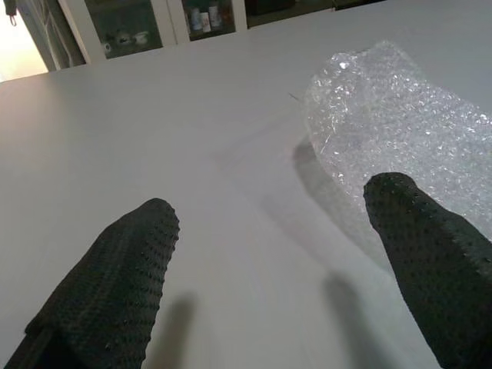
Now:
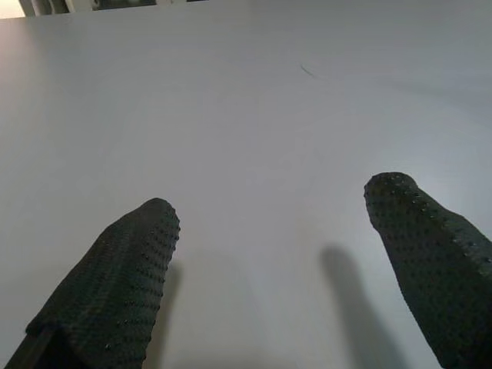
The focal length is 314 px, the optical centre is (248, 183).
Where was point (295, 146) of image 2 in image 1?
[280, 179]
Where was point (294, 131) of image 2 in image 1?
[279, 165]
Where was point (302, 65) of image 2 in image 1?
[291, 98]
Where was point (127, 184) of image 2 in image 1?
hidden
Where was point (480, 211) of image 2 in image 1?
hidden
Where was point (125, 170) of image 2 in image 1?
hidden
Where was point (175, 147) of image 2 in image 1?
[176, 188]
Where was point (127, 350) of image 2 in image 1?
on the gripper
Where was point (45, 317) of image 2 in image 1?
on the gripper
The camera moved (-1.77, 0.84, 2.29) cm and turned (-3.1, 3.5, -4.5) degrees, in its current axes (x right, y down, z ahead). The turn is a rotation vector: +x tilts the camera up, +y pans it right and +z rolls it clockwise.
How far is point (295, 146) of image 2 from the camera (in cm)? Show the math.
Same point in image 1: (280, 179)
Lens distortion: small
Without the rotation = (280, 179) rotated by (3.1, -3.5, 4.5) degrees = (262, 164)
Disparity in x = 262 − 295 = -33 px
Pixels from centre = 262 − 248 = 14 px
Depth = (focal length × move right − pixels from centre × move ahead) ÷ disparity = (314 × (-1.77) − 14 × 2.29) ÷ (-33) = (-555.78 − 32.06) ÷ (-33) = -587.84 ÷ (-33) = 17.8 cm
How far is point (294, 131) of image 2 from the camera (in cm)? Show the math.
Same point in image 1: (279, 165)
Lens distortion: small
Without the rotation = (279, 165) rotated by (3.1, -3.5, 4.5) degrees = (262, 150)
Disparity in x = 262 − 294 = -32 px
Pixels from centre = 262 − 248 = 14 px
Depth = (focal length × move right − pixels from centre × move ahead) ÷ disparity = (314 × (-1.77) − 14 × 2.29) ÷ (-32) = (-555.78 − 32.06) ÷ (-32) = -587.84 ÷ (-32) = 18.4 cm
